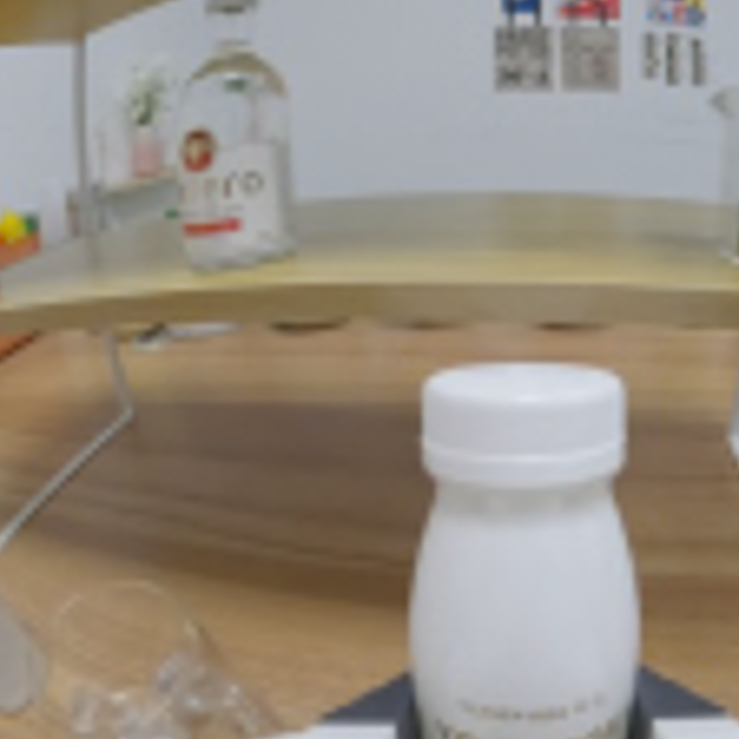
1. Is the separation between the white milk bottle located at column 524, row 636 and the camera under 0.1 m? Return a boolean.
true
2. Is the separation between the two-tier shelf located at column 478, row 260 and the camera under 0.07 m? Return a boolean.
false
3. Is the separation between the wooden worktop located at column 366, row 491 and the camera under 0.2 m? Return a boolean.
false
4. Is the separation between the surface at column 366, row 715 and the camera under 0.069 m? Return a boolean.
false
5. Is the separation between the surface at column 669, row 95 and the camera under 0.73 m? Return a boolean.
false
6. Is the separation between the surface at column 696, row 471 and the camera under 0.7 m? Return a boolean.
true
